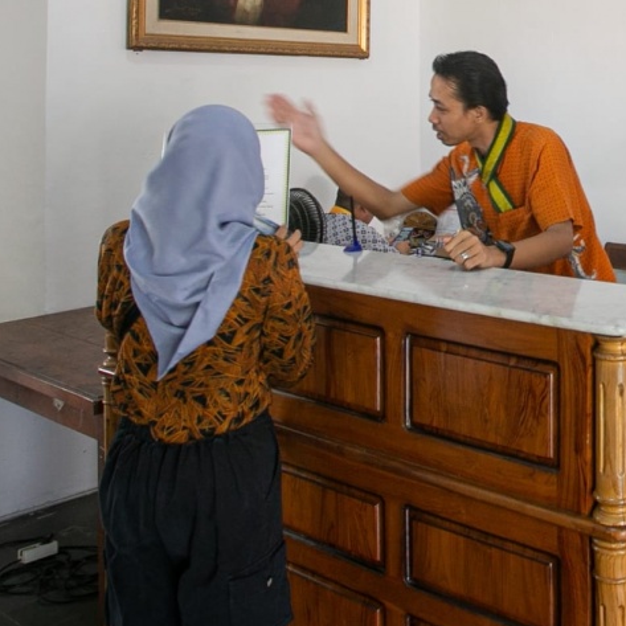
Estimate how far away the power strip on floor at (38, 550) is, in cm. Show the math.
Edge pixels: (17, 558), (58, 544)
Actual span ≈ 15.5 cm
Span in the image = √((58 − 17)² + (558 − 544)²) = 43 px
Focal length ≈ 1020 px
Depth = focal length × actual span / span in the image = 1020 × 15.5 / 43 = 367.7 cm
